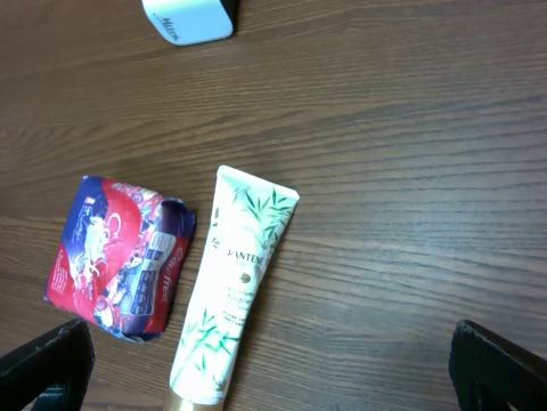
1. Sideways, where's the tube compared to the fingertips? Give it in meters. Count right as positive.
-0.014
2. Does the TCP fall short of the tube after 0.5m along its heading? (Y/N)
N
